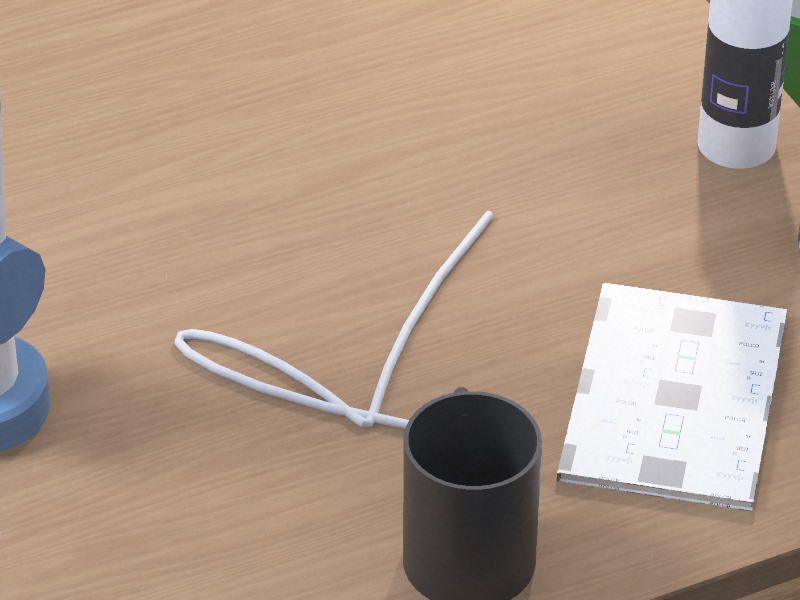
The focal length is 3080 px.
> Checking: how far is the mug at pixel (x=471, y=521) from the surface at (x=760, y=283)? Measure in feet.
Approximately 1.3 feet.
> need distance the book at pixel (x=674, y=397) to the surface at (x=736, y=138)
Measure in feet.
Approximately 0.9 feet.
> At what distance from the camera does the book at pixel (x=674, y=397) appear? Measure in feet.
Approximately 7.0 feet.
